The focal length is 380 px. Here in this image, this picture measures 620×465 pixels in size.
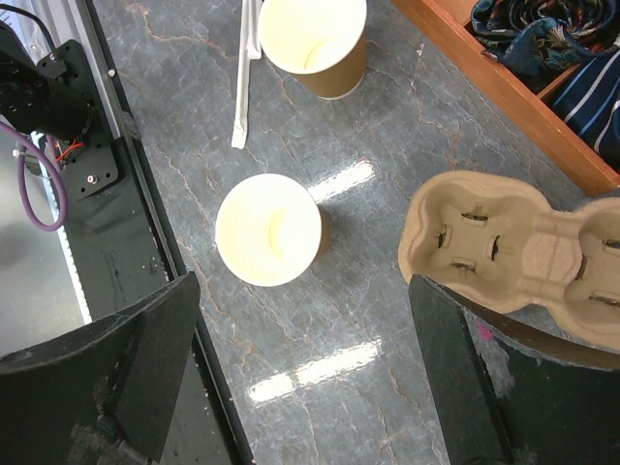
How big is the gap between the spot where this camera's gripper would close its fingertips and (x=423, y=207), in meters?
0.184

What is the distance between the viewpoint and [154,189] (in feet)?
1.446

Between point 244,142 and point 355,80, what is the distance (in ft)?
0.432

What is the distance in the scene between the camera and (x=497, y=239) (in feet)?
1.060

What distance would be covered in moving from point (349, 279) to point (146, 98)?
1.050 ft

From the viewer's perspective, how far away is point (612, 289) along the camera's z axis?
29.9 cm

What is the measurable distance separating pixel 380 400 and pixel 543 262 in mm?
191

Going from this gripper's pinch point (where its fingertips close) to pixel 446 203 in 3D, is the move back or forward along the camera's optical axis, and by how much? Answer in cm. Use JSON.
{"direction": "forward", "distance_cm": 17.5}

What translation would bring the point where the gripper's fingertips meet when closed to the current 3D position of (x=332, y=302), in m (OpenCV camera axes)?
(0.026, 0.048, 0.225)

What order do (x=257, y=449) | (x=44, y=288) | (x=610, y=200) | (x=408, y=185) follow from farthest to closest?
(x=44, y=288), (x=257, y=449), (x=408, y=185), (x=610, y=200)

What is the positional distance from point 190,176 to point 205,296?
0.444ft

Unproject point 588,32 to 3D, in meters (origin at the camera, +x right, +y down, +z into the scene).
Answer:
(0.192, -0.138, 0.258)

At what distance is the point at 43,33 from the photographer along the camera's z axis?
0.494m

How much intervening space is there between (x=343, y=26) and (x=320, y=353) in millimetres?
317

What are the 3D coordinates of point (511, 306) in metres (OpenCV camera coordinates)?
(0.151, 0.054, 0.278)

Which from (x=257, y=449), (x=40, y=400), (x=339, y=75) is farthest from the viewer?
(x=257, y=449)

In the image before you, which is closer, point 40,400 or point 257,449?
point 40,400

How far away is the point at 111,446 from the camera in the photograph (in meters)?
0.084

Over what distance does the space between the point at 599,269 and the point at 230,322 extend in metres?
0.339

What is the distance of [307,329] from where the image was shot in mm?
379

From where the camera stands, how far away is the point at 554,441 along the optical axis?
66mm

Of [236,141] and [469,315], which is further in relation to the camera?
[236,141]

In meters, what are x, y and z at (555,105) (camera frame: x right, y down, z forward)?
(0.198, -0.103, 0.301)

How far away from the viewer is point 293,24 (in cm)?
33.5

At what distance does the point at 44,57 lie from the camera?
0.480 m

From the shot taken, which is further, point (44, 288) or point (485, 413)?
point (44, 288)

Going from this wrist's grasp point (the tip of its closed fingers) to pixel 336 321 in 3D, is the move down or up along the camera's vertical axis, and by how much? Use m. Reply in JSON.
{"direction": "down", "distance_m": 0.065}
